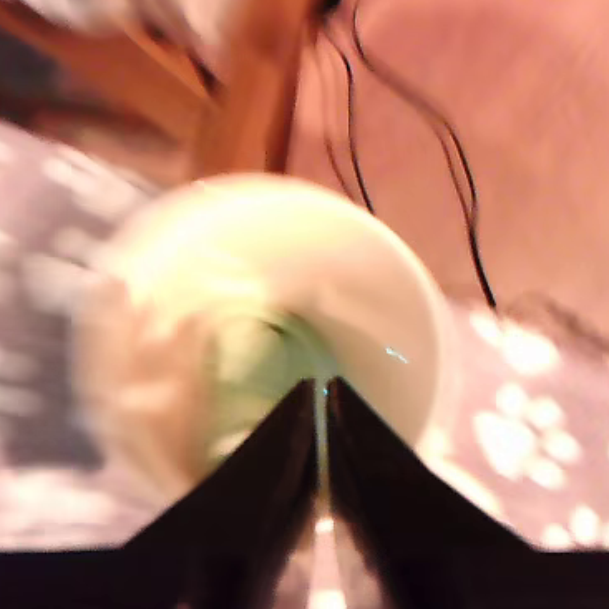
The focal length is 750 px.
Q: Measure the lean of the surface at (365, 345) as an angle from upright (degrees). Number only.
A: 33
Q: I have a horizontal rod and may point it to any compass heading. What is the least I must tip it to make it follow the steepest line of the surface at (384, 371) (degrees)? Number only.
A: 57
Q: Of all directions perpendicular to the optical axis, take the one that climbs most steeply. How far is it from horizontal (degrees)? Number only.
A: 22
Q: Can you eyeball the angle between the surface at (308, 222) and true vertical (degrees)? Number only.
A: 21
